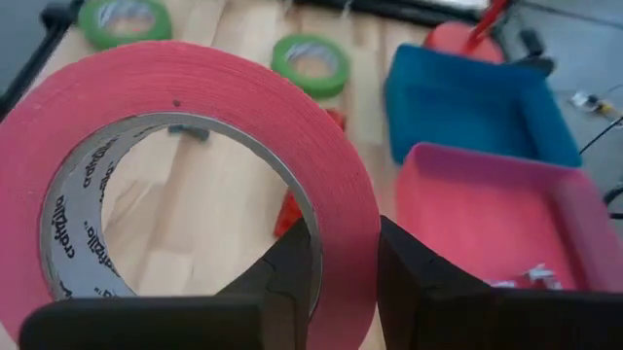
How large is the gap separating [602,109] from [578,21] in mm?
1009

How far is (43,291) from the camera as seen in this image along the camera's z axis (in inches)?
3.42

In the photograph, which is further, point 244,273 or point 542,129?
point 542,129

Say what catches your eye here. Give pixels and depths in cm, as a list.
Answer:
- red tape roll (185, 180): 37.1 cm

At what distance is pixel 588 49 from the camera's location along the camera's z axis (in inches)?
92.46

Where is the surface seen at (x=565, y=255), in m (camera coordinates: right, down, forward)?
(0.342, 0.105, 0.417)

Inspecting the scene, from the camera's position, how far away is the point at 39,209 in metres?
0.083

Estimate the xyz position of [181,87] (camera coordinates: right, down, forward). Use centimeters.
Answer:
(-3.2, -2.2, 7.8)

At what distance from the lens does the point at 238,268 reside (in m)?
0.334

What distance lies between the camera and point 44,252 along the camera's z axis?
0.086m

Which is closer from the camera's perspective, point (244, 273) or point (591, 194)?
point (244, 273)

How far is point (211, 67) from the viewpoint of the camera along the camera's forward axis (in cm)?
7.8

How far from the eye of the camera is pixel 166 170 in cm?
37.2

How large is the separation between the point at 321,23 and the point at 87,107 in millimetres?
552

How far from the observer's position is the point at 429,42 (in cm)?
56.5

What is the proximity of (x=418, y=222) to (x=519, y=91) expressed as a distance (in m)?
0.354

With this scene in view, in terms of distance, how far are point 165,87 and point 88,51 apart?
47.5cm

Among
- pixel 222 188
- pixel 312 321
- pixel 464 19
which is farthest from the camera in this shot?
pixel 464 19
